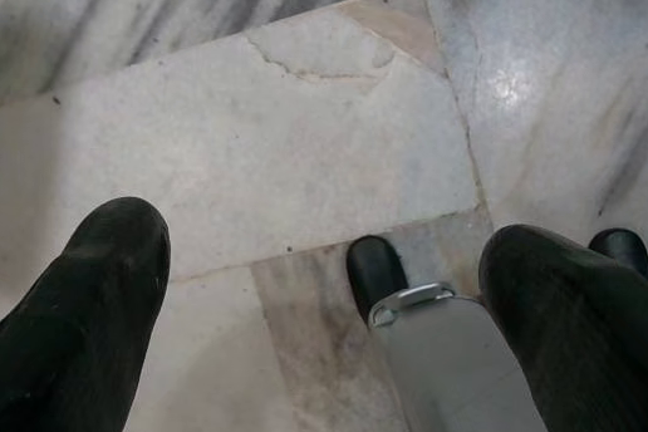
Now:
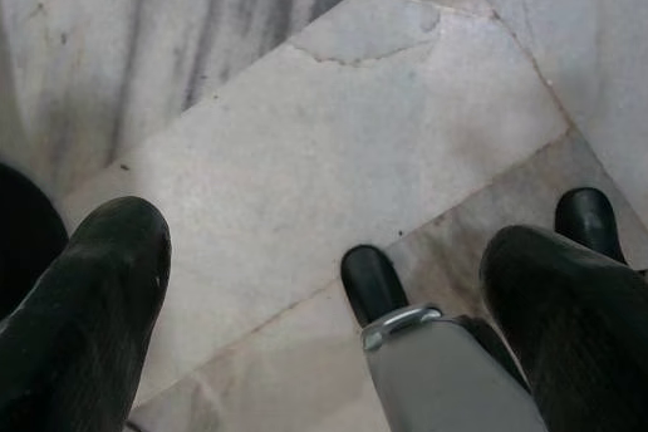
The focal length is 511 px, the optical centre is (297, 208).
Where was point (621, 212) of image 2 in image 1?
hidden
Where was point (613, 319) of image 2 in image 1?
on the gripper
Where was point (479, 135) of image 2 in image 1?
[392, 181]
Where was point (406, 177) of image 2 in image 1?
[311, 198]
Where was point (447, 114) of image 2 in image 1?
[369, 152]
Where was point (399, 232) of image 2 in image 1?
[288, 248]
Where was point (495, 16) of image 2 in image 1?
[445, 75]
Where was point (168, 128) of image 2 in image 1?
[108, 77]
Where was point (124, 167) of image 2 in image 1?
[56, 100]
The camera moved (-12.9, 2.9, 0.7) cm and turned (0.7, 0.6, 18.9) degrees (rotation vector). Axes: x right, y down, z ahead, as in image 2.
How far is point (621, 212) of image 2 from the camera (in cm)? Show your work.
Match in image 1: hidden, so can't triangulate
Estimated depth ~ 63.5 cm
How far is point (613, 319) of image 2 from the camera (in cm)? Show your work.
Match in image 1: it moves with the camera, so can't triangulate
Estimated depth ~ 6.7 cm
